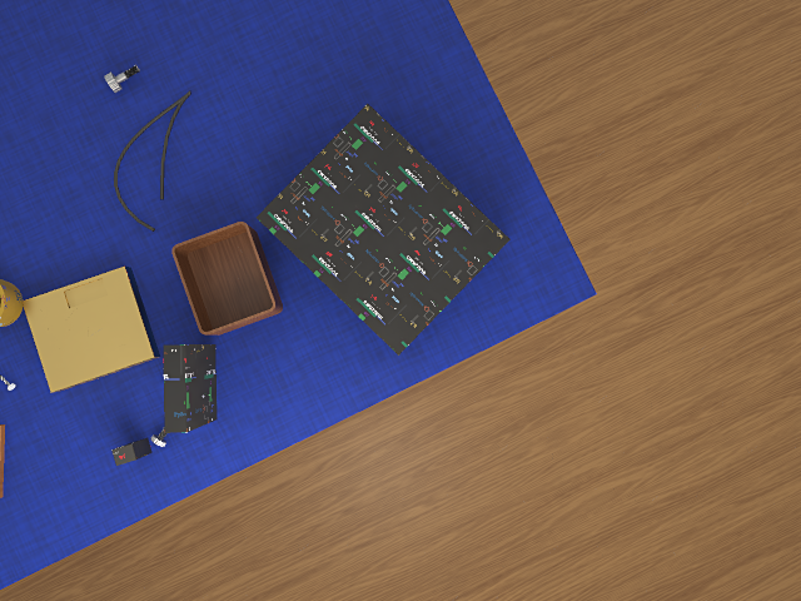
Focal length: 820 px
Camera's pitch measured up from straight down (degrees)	3
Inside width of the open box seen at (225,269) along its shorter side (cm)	9
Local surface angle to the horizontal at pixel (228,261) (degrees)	0
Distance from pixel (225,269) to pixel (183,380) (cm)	19
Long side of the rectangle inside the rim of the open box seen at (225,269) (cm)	11
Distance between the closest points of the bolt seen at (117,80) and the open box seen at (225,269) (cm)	22
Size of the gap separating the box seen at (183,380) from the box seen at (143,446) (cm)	7
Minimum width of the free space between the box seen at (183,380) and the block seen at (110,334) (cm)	4
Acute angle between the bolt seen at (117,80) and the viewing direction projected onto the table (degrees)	60
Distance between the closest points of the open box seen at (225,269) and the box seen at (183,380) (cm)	1
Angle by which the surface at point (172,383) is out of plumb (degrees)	90
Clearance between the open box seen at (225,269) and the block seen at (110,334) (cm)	7
